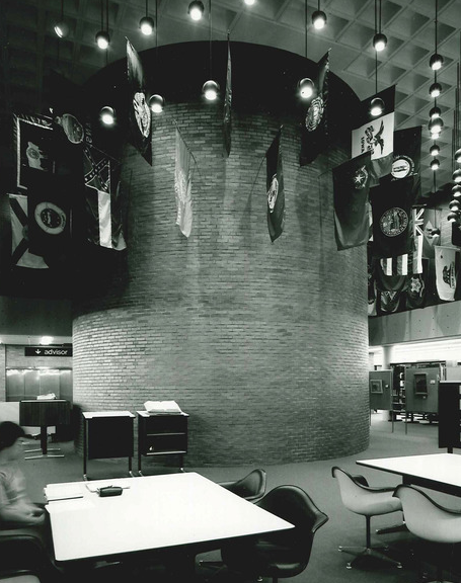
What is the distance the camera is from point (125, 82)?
1015 centimetres

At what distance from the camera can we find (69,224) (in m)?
8.10

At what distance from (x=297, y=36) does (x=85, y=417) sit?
307 inches

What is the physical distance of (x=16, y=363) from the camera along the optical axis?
1590cm

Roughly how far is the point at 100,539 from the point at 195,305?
669cm

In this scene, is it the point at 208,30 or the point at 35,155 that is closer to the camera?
the point at 35,155

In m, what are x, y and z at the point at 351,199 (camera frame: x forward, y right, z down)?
(8.11, 2.00, -1.50)

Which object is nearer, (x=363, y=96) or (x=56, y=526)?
(x=56, y=526)

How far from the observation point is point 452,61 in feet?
31.4

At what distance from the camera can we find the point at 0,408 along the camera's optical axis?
41.5 ft

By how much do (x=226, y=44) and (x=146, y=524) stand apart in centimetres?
907

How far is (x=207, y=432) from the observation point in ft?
29.0

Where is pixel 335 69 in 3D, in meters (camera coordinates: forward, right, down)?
(9.89, 2.09, -4.37)

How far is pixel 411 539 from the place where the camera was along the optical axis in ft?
16.2

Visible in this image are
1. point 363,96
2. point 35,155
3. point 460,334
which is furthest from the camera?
point 460,334

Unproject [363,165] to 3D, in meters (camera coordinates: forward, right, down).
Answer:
(7.94, 2.14, -2.02)

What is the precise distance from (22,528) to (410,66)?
397 inches

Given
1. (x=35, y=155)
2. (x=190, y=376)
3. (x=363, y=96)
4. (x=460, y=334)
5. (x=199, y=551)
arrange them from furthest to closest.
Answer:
(x=460, y=334) > (x=363, y=96) > (x=190, y=376) > (x=35, y=155) > (x=199, y=551)

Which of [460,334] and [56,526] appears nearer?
[56,526]

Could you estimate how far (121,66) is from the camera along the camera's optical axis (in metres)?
9.89

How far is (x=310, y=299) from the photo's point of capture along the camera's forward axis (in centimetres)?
971

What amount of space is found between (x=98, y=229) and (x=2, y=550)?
6.21 m

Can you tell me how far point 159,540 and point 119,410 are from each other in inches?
282
